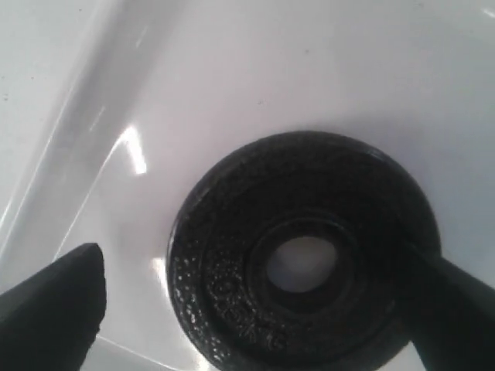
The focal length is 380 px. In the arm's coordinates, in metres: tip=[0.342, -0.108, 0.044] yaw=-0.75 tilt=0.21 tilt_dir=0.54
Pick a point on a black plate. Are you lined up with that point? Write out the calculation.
Black plate: pixel (233, 256)
Going straight down, the gripper lands at: (249, 260)
Error right in the picture ~ -0.006 m
Error up in the picture ~ 0.002 m
Picture right, in the arm's axes = (cos(yaw), sin(yaw)) = (cos(-0.75), sin(-0.75)) = (0.732, -0.682)
Picture up, in the arm's axes = (-sin(yaw), cos(yaw)) = (0.682, 0.732)
Move = error right * picture right + error up * picture up = -0.006 * (0.732, -0.682) + 0.002 * (0.682, 0.732) = (-0.003, 0.006) m
New position = tip + move = (0.342, -0.108) + (-0.003, 0.006) = (0.339, -0.102) m
Distance to move = sqrt((-0.003)**2 + 0.006**2) = 0.007 m
Lined up (within 0.02 m)? 0.007 < 0.02, so yes
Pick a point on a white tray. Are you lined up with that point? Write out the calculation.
White tray: pixel (233, 77)
Going straight down, the gripper lands at: (249, 260)
Error right in the picture ~ -0.005 m
Error up in the picture ~ 0.061 m
Picture right, in the arm's axes = (cos(yaw), sin(yaw)) = (cos(-0.75), sin(-0.75)) = (0.732, -0.682)
Picture up, in the arm's axes = (-sin(yaw), cos(yaw)) = (0.682, 0.732)
Move = error right * picture right + error up * picture up = -0.005 * (0.732, -0.682) + 0.061 * (0.682, 0.732) = (0.038, 0.048) m
New position = tip + move = (0.342, -0.108) + (0.038, 0.048) = (0.380, -0.060) m
Distance to move = sqrt(0.038**2 + 0.048**2) = 0.061 m
Lined up (within 0.02 m)? 0.061 >= 0.02, so no
